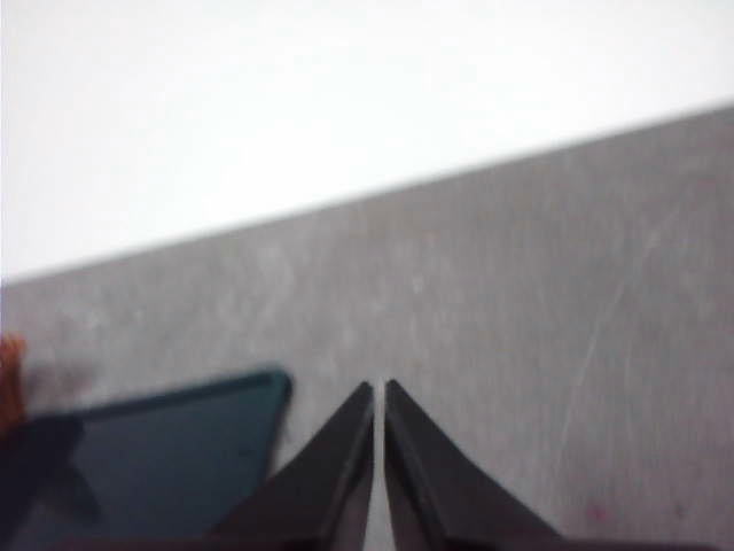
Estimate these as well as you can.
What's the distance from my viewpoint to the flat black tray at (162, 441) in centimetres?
around 39.8 centimeters

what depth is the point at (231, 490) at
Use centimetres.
around 33.5 centimeters

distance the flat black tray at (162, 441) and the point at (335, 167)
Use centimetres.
around 44.7 centimeters

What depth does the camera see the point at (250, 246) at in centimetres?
around 71.7 centimeters

